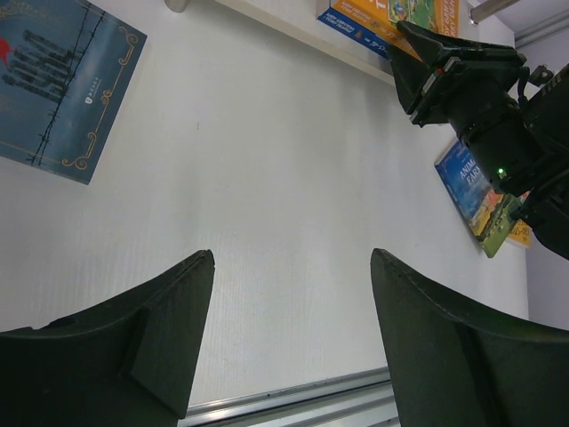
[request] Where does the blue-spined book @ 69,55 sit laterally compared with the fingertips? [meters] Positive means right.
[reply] -0.180
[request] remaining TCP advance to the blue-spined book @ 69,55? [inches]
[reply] 7.6
